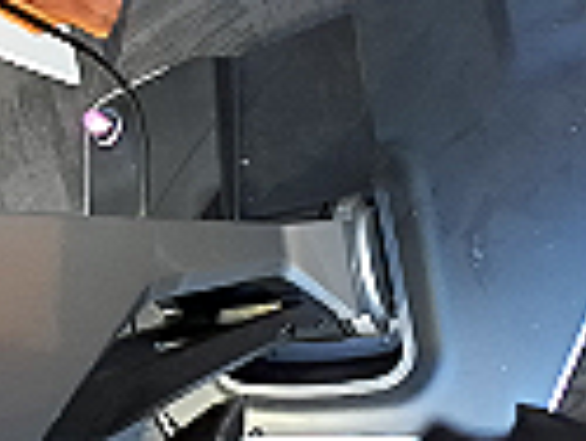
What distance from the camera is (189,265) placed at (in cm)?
17.0

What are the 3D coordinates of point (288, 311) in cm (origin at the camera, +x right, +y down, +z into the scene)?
(-0.3, 5.8, 25.9)

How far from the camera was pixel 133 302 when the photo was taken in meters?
0.142

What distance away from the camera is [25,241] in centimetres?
11.4

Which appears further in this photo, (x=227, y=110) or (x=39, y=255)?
(x=227, y=110)

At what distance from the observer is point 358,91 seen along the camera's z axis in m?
0.468

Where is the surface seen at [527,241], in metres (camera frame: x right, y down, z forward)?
(0.202, 0.018, 0.345)

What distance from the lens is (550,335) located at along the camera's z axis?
0.327 meters

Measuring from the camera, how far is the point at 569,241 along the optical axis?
1.086 feet

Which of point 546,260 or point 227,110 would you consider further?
point 227,110

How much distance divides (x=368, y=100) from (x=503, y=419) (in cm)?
34.0

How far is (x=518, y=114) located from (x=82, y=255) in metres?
0.372

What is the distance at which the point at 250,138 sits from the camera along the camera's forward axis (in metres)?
0.521

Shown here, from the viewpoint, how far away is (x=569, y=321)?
12.71 inches

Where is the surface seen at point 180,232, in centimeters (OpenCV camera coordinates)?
(-4.6, 0.5, 17.0)

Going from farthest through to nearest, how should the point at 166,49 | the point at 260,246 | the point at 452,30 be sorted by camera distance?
the point at 166,49, the point at 452,30, the point at 260,246

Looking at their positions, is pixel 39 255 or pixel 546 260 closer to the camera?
pixel 39 255

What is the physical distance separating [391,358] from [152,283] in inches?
12.13

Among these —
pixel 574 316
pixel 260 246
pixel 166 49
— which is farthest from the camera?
pixel 166 49

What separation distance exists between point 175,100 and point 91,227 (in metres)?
0.447

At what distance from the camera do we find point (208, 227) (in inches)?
7.37

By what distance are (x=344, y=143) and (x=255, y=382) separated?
273 mm

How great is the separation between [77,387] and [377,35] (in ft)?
1.404
